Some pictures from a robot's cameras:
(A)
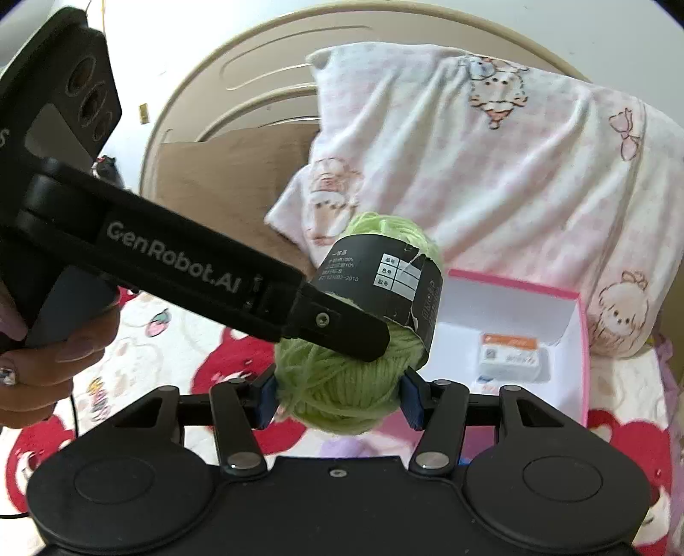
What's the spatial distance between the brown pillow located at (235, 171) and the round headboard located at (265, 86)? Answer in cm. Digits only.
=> 21.4
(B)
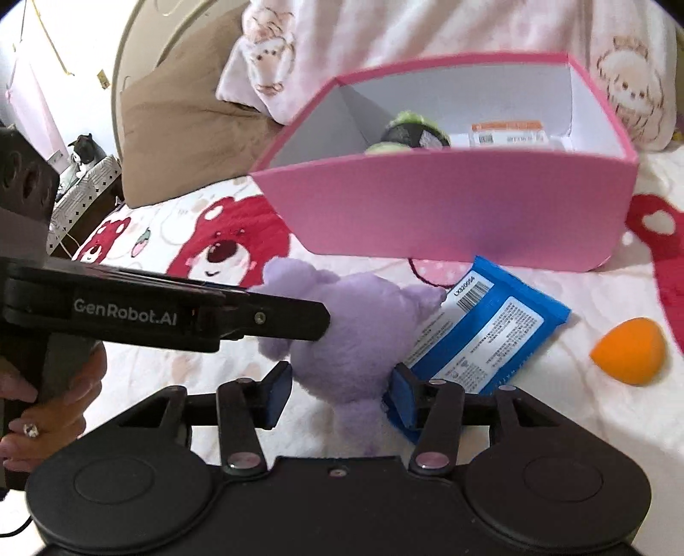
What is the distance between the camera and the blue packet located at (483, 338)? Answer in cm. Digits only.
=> 17.9
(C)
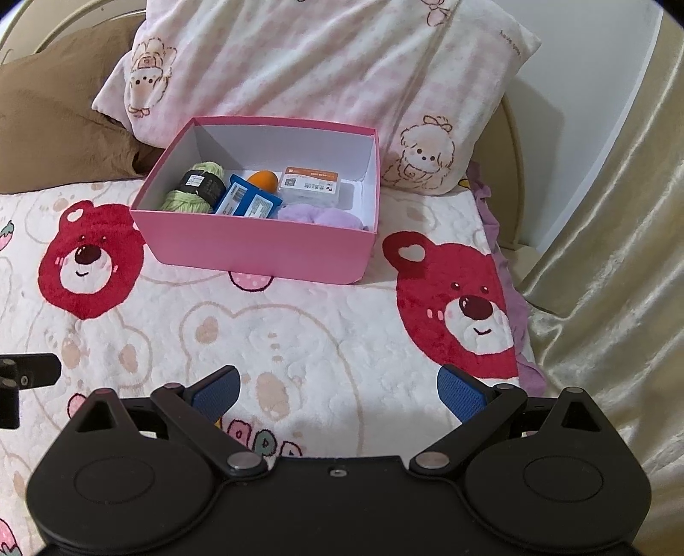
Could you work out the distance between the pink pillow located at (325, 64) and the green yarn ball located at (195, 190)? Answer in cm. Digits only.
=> 26.0
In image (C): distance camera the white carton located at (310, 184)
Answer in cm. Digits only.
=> 43.5
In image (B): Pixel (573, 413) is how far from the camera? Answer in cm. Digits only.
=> 13.8
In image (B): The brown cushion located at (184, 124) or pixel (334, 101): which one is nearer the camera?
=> pixel (334, 101)
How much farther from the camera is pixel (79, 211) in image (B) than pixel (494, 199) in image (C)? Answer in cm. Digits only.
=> 33.1
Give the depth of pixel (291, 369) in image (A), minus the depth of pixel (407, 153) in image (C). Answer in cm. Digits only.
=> -33.4
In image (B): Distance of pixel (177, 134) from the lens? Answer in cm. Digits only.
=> 50.7
